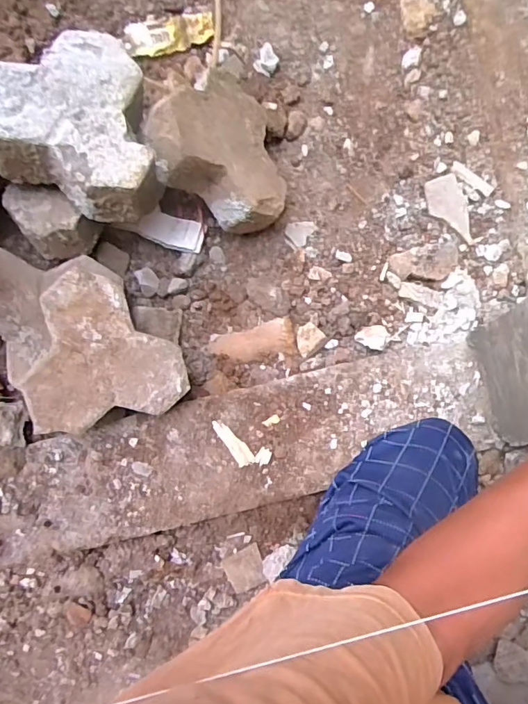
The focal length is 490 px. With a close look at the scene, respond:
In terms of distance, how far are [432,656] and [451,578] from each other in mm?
53

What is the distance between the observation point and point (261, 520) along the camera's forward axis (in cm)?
70.8

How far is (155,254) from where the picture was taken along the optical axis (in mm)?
788

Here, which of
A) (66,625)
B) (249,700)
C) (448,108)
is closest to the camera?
(249,700)

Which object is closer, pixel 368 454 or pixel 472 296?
pixel 368 454

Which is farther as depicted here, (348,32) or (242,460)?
(348,32)

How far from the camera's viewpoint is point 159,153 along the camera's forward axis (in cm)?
66.1

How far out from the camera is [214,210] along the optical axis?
73.4 cm

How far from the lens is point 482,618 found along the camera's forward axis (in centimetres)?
29.4

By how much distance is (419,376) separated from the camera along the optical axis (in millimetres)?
726

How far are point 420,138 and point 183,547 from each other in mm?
736

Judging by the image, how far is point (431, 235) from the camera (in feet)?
2.66

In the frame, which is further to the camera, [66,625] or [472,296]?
[472,296]

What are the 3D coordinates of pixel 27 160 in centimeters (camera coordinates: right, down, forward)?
(-26.0, -20.0, 61.9)

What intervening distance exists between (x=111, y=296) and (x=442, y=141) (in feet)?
1.90

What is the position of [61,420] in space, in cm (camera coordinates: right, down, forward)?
(-25.3, 9.3, 62.8)

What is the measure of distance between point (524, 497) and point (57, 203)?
0.63 m

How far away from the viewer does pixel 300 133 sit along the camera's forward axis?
836 mm

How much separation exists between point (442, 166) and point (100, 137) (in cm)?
51.8

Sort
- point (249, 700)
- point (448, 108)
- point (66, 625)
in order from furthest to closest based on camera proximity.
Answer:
point (448, 108)
point (66, 625)
point (249, 700)

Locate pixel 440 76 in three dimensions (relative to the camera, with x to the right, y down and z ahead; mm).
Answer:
(282, -415, 875)

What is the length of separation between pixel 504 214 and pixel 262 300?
0.40 meters

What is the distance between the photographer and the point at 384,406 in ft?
2.35
